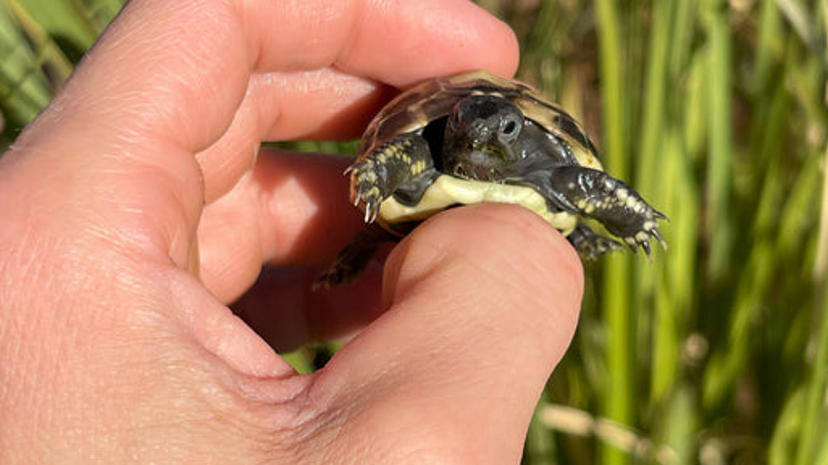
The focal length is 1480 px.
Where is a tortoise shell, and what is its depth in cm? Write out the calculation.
Location: (462, 87)
Edges: (384, 107), (575, 120)
Size in the image = sqrt((575 - 384)^2 + (120 - 107)^2) = 191 px
Real size: about 2.5 cm
Depth = focal length * real size / size in the image = 1480 * 2.5 / 191 = 19.4 cm
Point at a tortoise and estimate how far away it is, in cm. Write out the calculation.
Location: (485, 168)
Edges: (359, 159), (665, 217)
Size in the image = sqrt((665 - 359)^2 + (217 - 159)^2) = 311 px
Real size: about 4.1 cm
Depth = focal length * real size / size in the image = 1480 * 4.1 / 311 = 19.5 cm
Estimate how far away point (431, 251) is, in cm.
15.4
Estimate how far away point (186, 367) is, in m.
0.14
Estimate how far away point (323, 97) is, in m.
0.20
